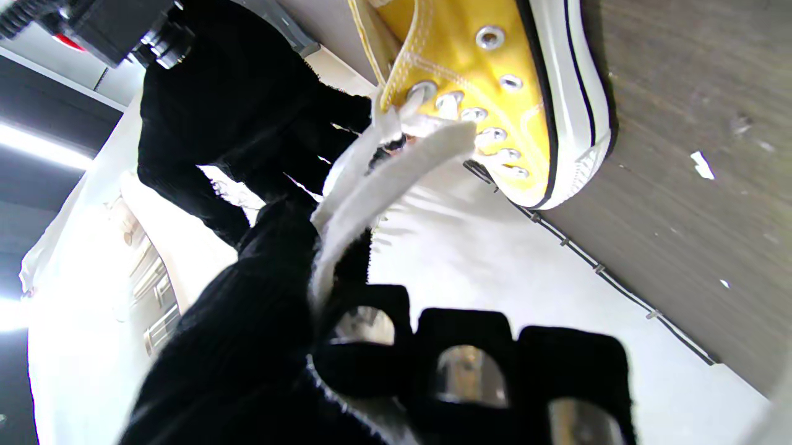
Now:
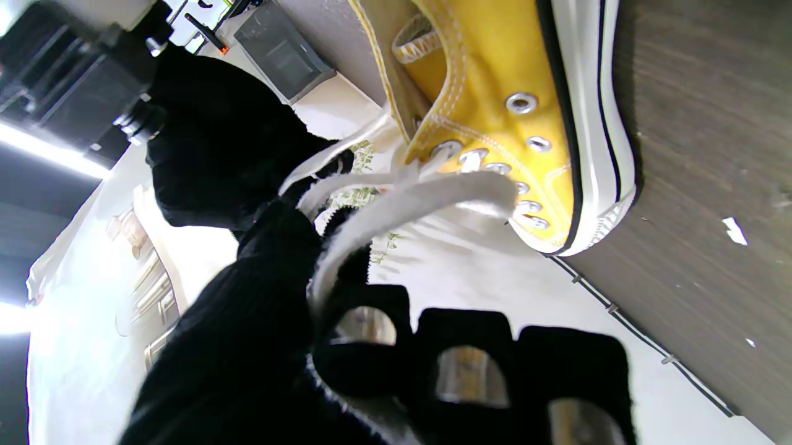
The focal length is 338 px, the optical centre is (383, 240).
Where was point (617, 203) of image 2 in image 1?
[593, 147]
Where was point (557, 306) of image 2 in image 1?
[546, 269]
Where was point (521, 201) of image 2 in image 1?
[501, 150]
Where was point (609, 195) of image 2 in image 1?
[584, 137]
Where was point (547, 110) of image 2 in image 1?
[515, 42]
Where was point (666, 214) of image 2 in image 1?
[641, 158]
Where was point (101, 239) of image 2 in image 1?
[92, 227]
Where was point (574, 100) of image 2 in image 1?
[541, 34]
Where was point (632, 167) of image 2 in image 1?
[605, 107]
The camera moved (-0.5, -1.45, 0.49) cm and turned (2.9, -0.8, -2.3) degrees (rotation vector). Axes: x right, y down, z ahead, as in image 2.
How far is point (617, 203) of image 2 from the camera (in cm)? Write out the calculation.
Match in image 1: (593, 147)
Lens distortion: small
Corrected for the turn = (593, 147) rotated by (-2.9, 0.8, 2.3) degrees = (600, 173)
Parallax in y = 173 - 203 = -30 px
Pixels from centre = 173 - 240 = -67 px
Depth = (focal length * move down - pixels from centre * move ahead) / parallax = (338 * (-1.45) - (-67) * 0.49) / (-30) = (-490.1 - (-32.83)) / (-30) = -457.27 / (-30) = 15.2 cm
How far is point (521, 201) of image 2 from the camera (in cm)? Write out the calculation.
Match in image 1: (501, 150)
Lens distortion: small
Corrected for the turn = (501, 150) rotated by (-2.9, 0.8, 2.3) degrees = (508, 173)
Parallax in y = 173 - 201 = -28 px
Pixels from centre = 173 - 240 = -67 px
Depth = (focal length * move down - pixels from centre * move ahead) / parallax = (338 * (-1.45) - (-67) * 0.49) / (-28) = (-490.1 - (-32.83)) / (-28) = -457.27 / (-28) = 16.3 cm
